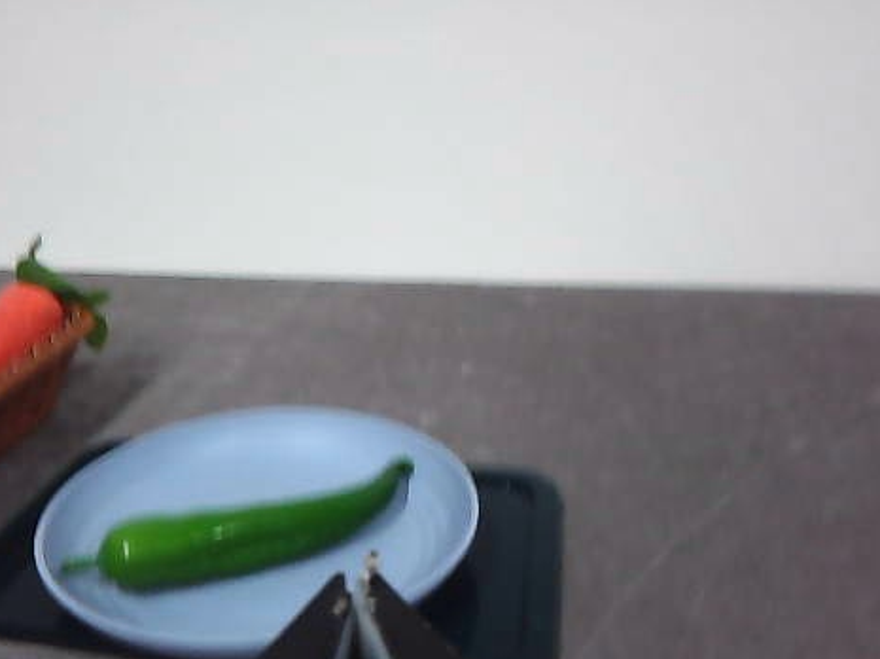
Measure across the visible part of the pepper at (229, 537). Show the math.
True size ≈ 14.0 cm
Endpoints: (96, 568), (389, 500)
Apparent size = √((389 − 96)² + (568 − 500)²) = 301 px
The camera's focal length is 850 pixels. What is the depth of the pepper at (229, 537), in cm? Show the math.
Depth = focal length × true size / apparent size = 850 × 14.0 / 301 = 39.5 cm
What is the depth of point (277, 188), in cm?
76.5
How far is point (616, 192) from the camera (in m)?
0.71
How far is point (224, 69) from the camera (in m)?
0.73
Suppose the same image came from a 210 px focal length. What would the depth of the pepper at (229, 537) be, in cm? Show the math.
Depth = focal length × true size / apparent size = 210 × 14.0 / 301 = 9.8 cm
